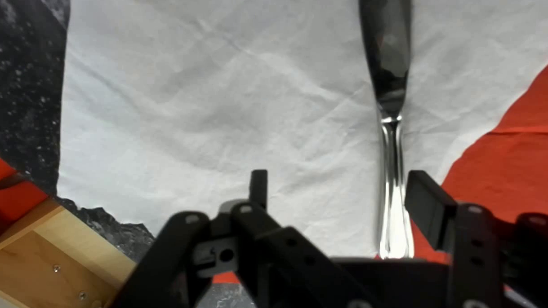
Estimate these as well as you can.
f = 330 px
is the spot at pixel (309, 193) more distant from the lens than the spot at pixel (111, 16)
A) Yes
B) No

A

What's the camera's distance to the spot at pixel (159, 109)?
A) 53 mm
B) 77 mm
C) 163 mm
D) 112 mm

C

Can you tell if the spot at pixel (391, 8) is closer to the camera than the spot at pixel (392, 176)?
A) No
B) Yes

B

Tell me the distance from the viewpoint to the spot at pixel (360, 59).
A) 145 mm
B) 261 mm

A

Quick one: depth of the spot at pixel (193, 73)?
A) 225 mm
B) 153 mm

B

What is the distance between the spot at pixel (392, 176) and the spot at pixel (111, 16), measured point to point?
A) 590 mm
B) 302 mm
C) 154 mm

C

How far would I have to move to get from the spot at pixel (193, 73) to the spot at pixel (391, 8) in a straight line?
A) 17 mm
B) 29 mm
C) 51 mm
D) 90 mm

D

